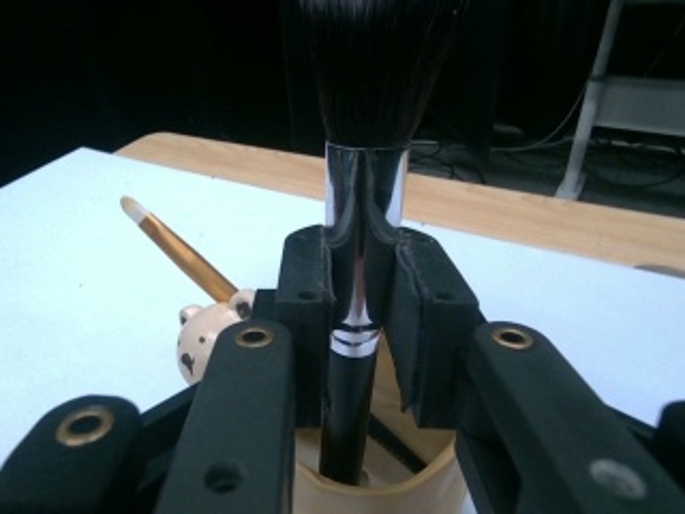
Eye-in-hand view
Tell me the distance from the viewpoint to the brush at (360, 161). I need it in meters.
0.09
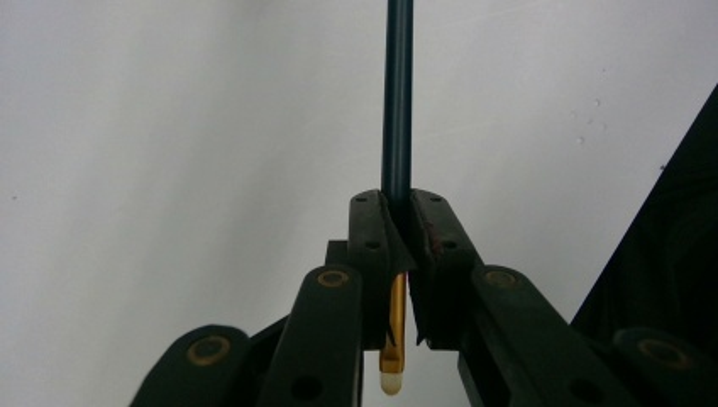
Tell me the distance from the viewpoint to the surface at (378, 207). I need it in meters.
0.10
